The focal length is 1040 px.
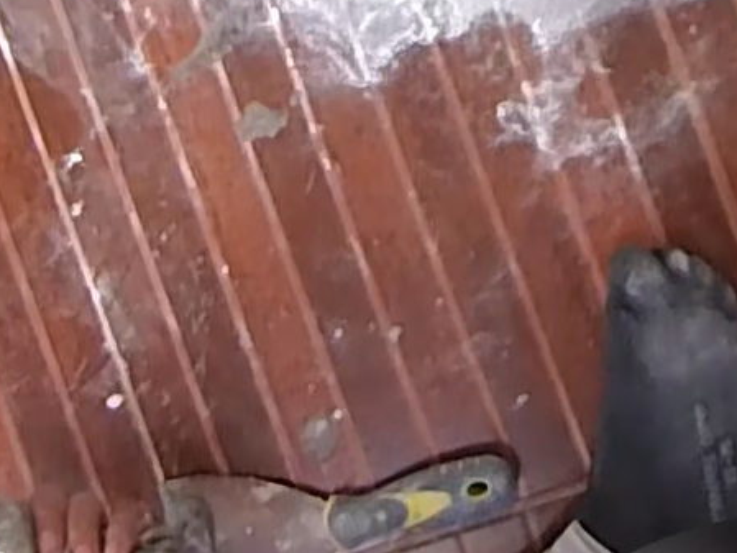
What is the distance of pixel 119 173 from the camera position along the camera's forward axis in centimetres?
62.4

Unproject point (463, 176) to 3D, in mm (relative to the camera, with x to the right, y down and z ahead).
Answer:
(54, -56, 588)

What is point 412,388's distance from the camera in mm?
593

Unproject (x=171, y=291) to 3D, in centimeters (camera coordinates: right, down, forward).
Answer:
(-11.6, 0.9, 61.7)

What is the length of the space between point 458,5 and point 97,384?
30.6cm

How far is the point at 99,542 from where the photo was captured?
523mm

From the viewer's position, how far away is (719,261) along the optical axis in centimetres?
56.7

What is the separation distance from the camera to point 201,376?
0.617 metres

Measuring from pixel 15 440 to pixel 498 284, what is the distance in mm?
306

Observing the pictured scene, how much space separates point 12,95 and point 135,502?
0.256 meters

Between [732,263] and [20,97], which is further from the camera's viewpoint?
[20,97]

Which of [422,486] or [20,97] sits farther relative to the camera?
[20,97]

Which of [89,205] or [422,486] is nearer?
[422,486]

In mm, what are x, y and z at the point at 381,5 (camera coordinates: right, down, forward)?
(7, -153, 596)

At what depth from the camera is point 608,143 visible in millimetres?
574

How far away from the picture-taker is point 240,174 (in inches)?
24.04

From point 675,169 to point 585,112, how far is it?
58 millimetres

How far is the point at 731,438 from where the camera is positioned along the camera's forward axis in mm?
527

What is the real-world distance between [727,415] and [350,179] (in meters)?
0.241

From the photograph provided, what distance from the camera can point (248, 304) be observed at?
61.2 cm

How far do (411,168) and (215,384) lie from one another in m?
0.171
